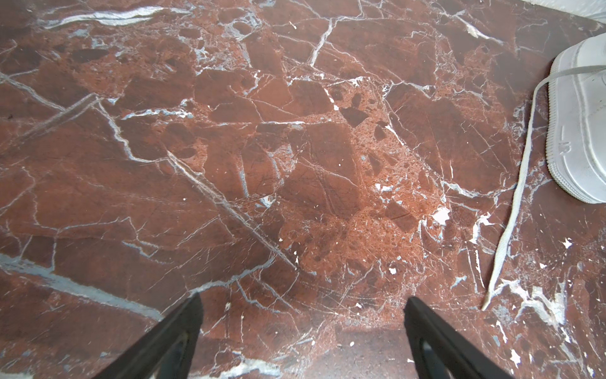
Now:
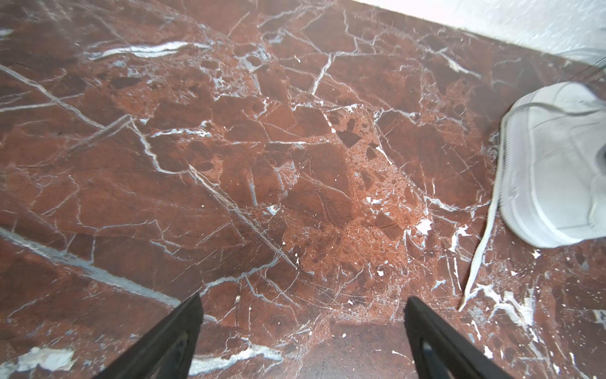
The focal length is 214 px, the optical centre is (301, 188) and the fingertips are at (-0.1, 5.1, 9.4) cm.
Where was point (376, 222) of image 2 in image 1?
[387, 213]
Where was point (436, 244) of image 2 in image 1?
[455, 236]
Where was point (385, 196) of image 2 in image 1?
[397, 182]
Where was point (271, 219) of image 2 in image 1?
[265, 212]
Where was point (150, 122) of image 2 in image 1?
[120, 101]
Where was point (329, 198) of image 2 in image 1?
[332, 186]
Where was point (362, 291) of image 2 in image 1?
[372, 292]
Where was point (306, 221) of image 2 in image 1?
[307, 213]
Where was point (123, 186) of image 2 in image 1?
[89, 178]
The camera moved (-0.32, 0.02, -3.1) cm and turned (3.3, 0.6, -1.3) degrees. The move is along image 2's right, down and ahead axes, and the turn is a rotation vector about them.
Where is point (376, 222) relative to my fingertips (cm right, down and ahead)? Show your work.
Match in image 1: (387, 213)
Lens distortion: small
Without the rotation = (387, 213) rotated by (-3.3, -0.6, 1.3) degrees = (384, 227)
Parallax in x = 384 - 376 = 8 px, too small to triangulate
Depth ≈ 23.3 cm
Right of the camera ≈ 8.1 cm
Down from the camera ≈ 3.5 cm
From the fingertips = (right, down, depth) - fingertips = (8.1, 3.5, 23.3) - (-0.1, 5.1, 9.4) = (8.2, -1.6, 13.9) cm
Between the fingers? no
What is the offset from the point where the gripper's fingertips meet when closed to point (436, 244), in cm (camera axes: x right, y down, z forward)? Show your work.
Match in image 1: (455, 236)
Lens distortion: small
Without the rotation = (455, 236) rotated by (-3.3, -0.6, 1.3) degrees = (453, 252)
Parallax in x = 453 - 436 = 17 px
Pixels from centre = 453 - 301 = 152 px
Depth = (focal length * move right - pixels from centre * move ahead) / parallax = (214 * (-0.32) - 152 * (-3.1)) / 17 = (-68.48 - (-471.2)) / 17 = 402.72 / 17 = 23.7 cm
Right of the camera ≈ 15.0 cm
Down from the camera ≈ 5.9 cm
From the fingertips = (right, down, depth) - fingertips = (15.0, 5.9, 23.7) - (-0.1, 5.1, 9.4) = (15.1, 0.8, 14.3) cm
Between the fingers? no
